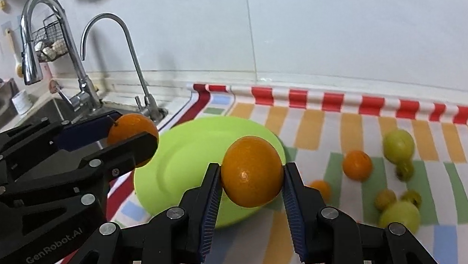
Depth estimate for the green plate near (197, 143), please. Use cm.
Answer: It's about 37.5 cm away.
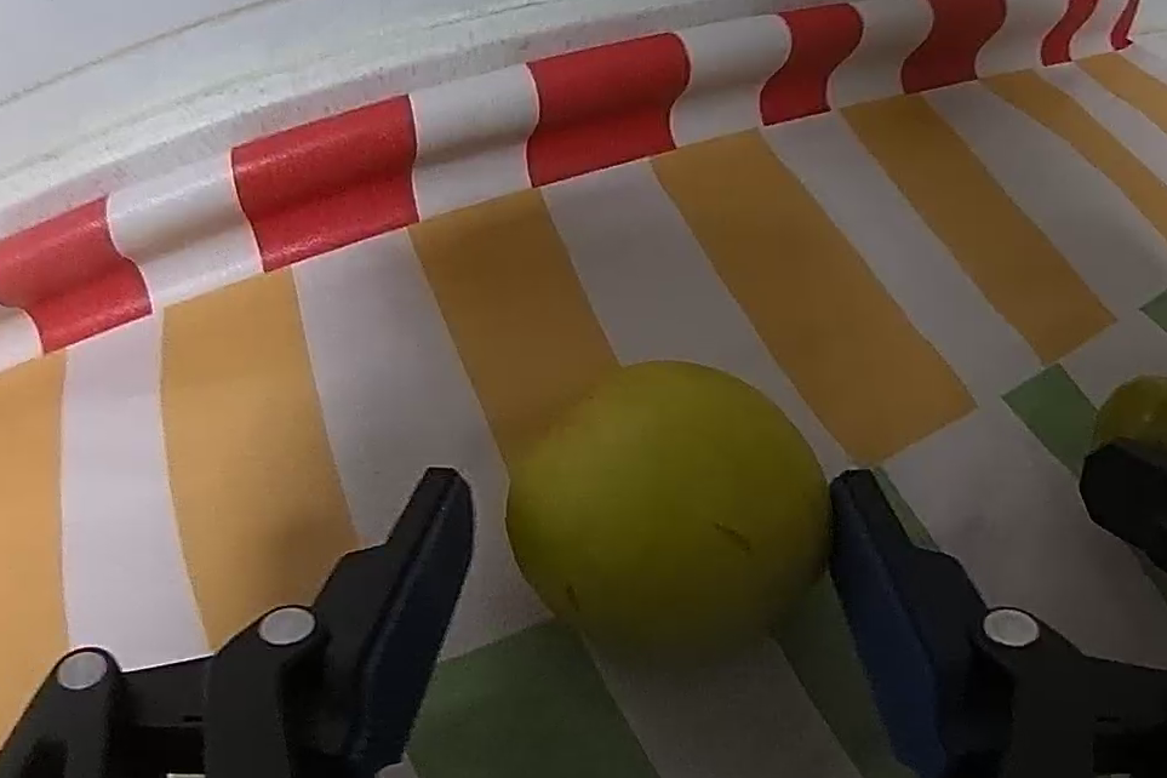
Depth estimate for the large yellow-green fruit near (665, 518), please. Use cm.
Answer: It's about 9.6 cm away.
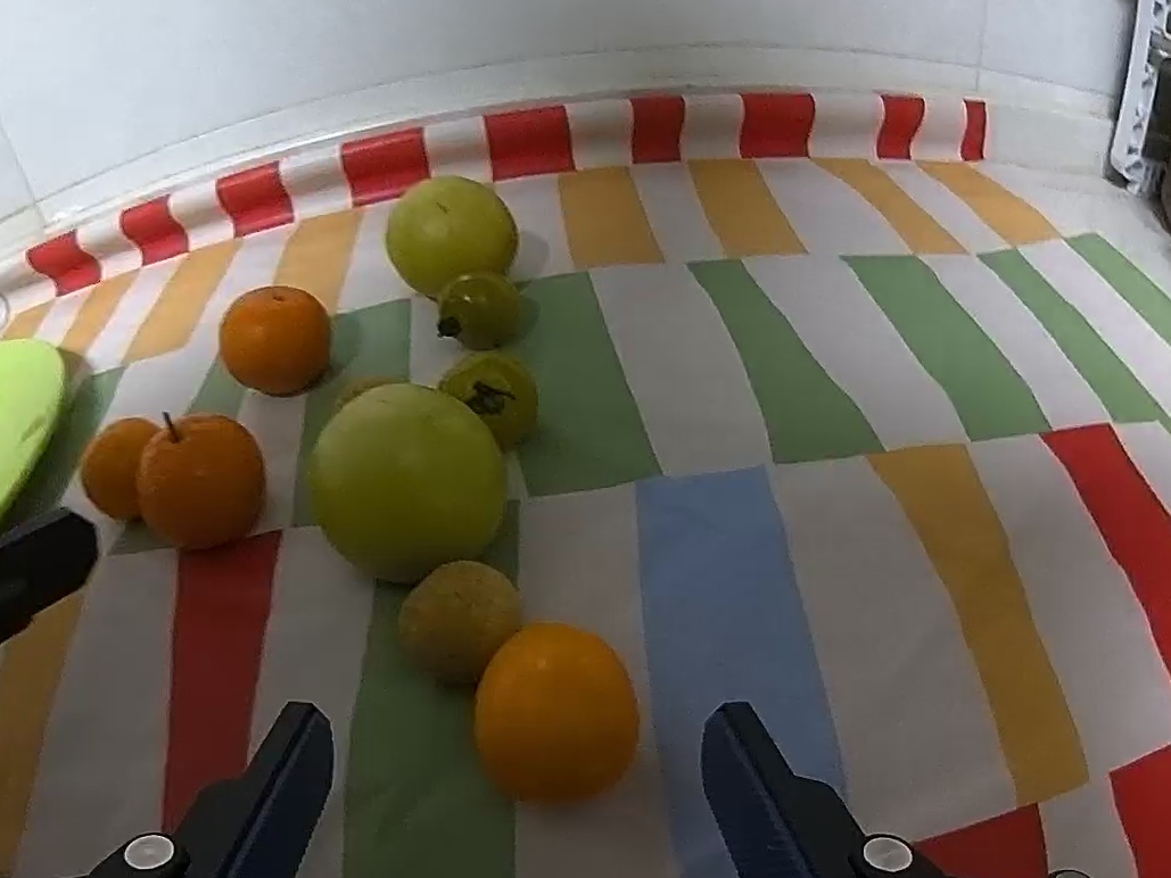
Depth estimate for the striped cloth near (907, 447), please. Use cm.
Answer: It's about 18.8 cm away.
